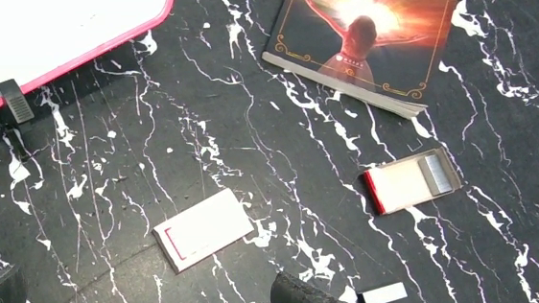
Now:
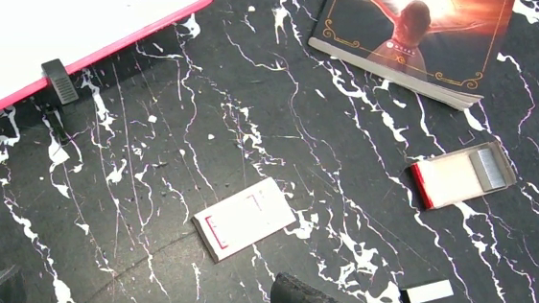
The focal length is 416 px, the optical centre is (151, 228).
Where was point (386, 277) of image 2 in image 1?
[344, 282]
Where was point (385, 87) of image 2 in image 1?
[336, 98]
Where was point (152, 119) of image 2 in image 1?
[111, 134]
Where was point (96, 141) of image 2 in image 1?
[56, 157]
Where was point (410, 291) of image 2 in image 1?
[366, 294]
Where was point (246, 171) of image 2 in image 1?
[204, 182]
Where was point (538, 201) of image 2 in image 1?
[483, 204]
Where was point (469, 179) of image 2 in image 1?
[418, 184]
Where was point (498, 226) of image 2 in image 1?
[447, 229]
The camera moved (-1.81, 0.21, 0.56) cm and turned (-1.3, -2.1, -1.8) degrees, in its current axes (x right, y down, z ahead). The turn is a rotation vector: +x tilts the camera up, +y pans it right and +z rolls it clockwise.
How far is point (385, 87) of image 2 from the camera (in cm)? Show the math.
Match in image 1: (336, 98)
Lens distortion: small
With the camera's turn undone = (336, 98) rotated by (1.3, 2.1, 1.8) degrees = (360, 91)
Parallax in x = 360 − 385 = -25 px
Pixels from centre = 360 − 151 = 209 px
Depth = (focal length × move right − pixels from centre × move ahead) / parallax = (416 × (-1.81) − 209 × 0.56) / (-25) = (-752.96 − 117.04) / (-25) = -870 / (-25) = 34.8 cm
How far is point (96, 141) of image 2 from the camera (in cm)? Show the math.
Match in image 1: (56, 157)
Lens distortion: small
With the camera's turn undone = (56, 157) rotated by (1.3, 2.1, 1.8) degrees = (74, 145)
Parallax in x = 74 − 96 = -22 px
Pixels from centre = 74 − 151 = -77 px
Depth = (focal length × move right − pixels from centre × move ahead) / parallax = (416 × (-1.81) − (-77) × 0.56) / (-22) = (-752.96 − (-43.12)) / (-22) = -709.84 / (-22) = 32.3 cm
